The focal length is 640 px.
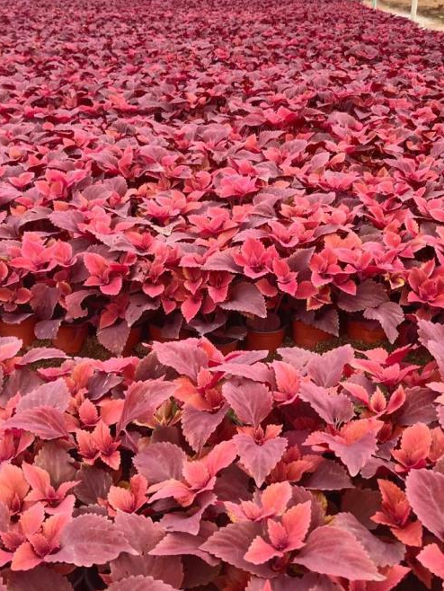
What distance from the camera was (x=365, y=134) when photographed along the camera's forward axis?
4.35 meters

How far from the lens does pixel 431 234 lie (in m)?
2.92

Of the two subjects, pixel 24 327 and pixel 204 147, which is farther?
pixel 204 147

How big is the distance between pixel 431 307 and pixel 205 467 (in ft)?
4.59

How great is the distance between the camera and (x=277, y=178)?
3.75m

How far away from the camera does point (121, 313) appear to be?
8.56 ft

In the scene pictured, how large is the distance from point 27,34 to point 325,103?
6280mm

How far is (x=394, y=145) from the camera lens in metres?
4.03

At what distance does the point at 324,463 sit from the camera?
1.40 meters

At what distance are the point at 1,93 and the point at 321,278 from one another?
3973mm

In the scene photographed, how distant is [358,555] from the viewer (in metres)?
1.08

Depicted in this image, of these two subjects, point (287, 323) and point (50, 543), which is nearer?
point (50, 543)

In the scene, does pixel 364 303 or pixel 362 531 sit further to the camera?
pixel 364 303

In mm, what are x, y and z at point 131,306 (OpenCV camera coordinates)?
(-357, 45, 2552)

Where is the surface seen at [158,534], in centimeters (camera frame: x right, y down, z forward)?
(-12, 45, 121)

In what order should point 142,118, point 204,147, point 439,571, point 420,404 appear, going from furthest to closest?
point 142,118 > point 204,147 > point 420,404 > point 439,571

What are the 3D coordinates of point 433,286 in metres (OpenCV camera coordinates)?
(0.80, -0.04, 2.41)

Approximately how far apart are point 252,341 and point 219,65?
501cm

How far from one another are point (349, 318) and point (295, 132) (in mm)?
2386

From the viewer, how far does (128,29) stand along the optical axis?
408 inches

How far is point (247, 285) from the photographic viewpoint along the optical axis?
99.9 inches

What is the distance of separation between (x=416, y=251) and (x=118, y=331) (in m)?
1.37

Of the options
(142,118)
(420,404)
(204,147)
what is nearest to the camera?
(420,404)
